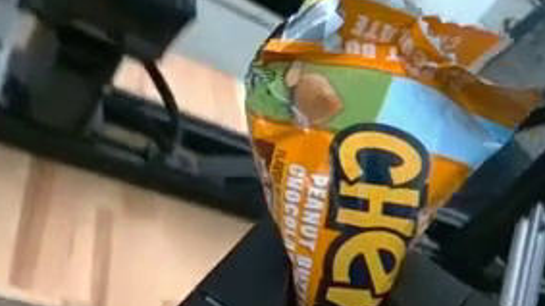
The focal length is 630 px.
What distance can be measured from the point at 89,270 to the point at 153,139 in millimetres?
112

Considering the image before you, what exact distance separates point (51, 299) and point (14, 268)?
0.025m

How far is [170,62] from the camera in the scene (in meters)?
0.537

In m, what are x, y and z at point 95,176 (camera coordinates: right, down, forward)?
(-0.114, 0.015, 0.399)

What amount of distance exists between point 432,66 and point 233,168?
353 mm

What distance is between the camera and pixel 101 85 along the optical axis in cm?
37.0

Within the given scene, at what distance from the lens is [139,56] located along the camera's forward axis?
35.0 centimetres

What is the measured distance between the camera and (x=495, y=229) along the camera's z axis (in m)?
0.520

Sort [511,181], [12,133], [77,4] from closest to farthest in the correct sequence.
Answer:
[77,4] → [12,133] → [511,181]

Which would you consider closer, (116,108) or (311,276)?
(311,276)

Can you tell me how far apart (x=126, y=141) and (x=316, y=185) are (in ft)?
1.153

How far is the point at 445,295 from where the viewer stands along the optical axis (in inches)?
2.93

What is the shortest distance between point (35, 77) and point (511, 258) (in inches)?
15.10

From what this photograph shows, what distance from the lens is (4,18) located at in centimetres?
41.7

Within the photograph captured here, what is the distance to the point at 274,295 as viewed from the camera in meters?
0.074

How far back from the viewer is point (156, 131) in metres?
0.432

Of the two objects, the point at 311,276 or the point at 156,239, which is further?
the point at 156,239

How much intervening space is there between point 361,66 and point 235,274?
32mm

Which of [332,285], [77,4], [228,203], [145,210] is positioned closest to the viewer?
[332,285]

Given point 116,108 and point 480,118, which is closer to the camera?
point 480,118

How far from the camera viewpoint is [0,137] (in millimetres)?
369

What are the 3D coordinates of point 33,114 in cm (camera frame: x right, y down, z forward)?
(-14.5, -2.3, 37.4)

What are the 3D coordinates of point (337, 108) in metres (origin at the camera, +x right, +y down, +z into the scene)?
(0.009, -0.006, 0.083)
